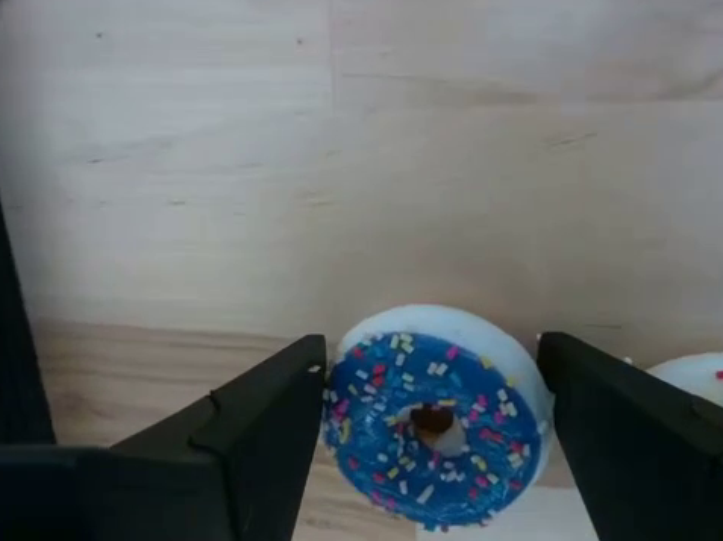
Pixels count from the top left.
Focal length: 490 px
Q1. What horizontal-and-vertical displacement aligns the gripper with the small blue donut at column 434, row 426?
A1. 0 cm to the left / 1 cm down

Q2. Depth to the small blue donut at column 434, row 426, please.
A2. 10 cm

